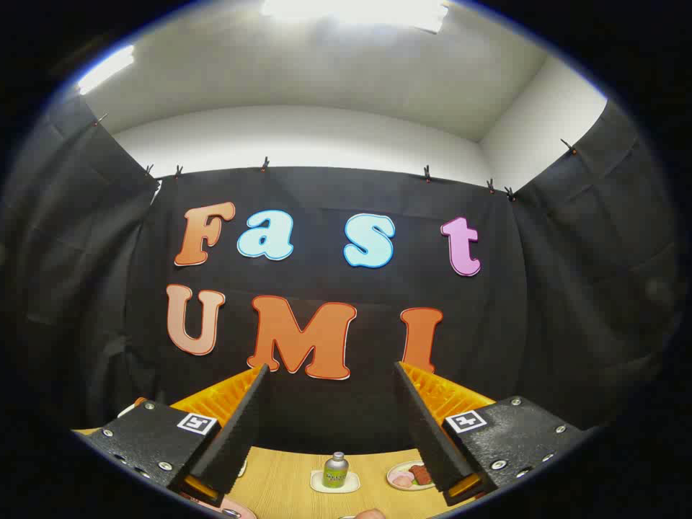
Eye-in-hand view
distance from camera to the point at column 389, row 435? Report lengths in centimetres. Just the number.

61.3

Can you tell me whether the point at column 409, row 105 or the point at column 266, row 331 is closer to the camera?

point at column 266, row 331

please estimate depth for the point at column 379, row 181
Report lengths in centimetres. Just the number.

101.9

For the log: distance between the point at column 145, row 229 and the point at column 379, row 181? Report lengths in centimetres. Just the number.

116.8

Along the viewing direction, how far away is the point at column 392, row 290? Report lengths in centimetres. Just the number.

79.2

